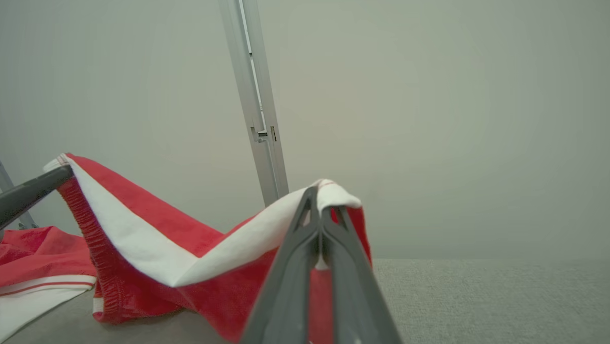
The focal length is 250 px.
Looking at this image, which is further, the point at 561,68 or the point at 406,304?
the point at 561,68

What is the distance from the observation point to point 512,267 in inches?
11.24

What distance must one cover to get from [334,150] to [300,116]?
0.107 m

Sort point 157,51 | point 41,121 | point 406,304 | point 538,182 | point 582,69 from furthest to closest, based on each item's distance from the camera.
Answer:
point 41,121
point 157,51
point 538,182
point 582,69
point 406,304

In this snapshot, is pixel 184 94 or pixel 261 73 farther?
pixel 184 94

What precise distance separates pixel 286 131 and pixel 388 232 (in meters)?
0.344

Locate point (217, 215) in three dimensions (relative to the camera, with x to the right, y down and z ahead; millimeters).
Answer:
(-244, 121, 711)

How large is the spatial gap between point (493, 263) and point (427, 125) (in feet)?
0.937

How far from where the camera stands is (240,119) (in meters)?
0.588

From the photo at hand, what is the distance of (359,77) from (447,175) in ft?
0.901

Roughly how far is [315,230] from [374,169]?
0.497 metres

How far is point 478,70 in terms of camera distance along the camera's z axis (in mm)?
441

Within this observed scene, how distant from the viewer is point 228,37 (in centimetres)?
52.5

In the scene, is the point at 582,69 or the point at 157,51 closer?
the point at 582,69

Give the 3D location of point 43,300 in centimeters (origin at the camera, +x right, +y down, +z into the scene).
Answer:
(-33.6, 16.5, 31.1)

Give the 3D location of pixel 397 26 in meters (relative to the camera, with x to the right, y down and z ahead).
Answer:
(0.167, -0.263, 0.447)

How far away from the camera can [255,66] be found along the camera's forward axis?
1.753 feet

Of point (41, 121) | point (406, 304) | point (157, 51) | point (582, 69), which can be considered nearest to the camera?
point (406, 304)

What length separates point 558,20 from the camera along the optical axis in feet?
1.263

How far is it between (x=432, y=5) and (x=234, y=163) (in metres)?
0.525

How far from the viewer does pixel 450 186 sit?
52.8 cm

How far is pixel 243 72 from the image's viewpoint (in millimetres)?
545

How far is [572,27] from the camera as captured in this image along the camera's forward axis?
1.257 ft
